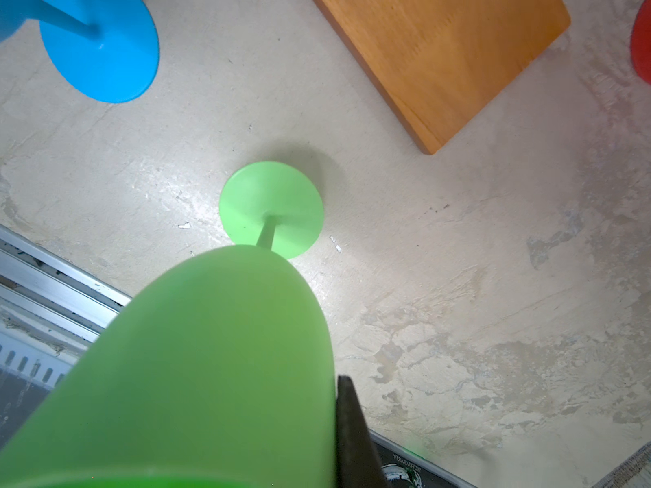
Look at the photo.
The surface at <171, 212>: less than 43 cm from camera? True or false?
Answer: true
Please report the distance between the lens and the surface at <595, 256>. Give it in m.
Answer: 0.26 m
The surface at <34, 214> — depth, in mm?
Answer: 231 mm
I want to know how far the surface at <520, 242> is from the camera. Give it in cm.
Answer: 25 cm
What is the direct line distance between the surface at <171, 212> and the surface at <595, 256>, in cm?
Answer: 40 cm
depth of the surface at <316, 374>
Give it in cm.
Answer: 8 cm
